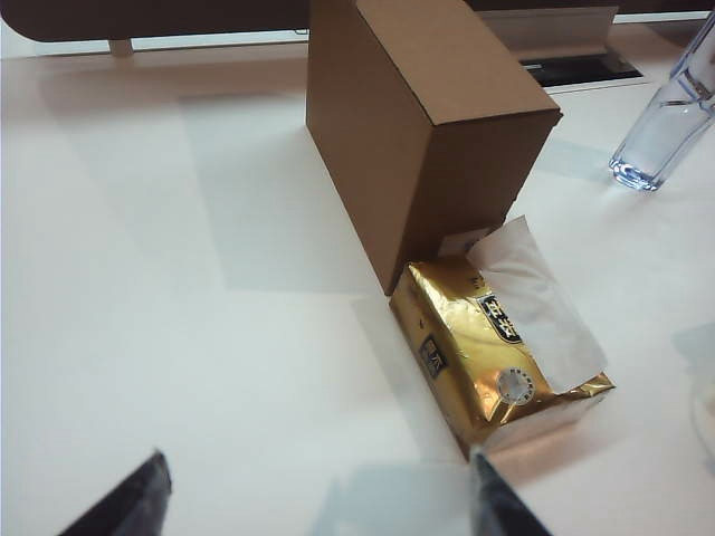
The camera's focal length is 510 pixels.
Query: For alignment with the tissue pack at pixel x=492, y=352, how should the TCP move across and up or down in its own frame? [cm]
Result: right: 8.9, then down: 12.9
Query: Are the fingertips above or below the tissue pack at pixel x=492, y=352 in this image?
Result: below
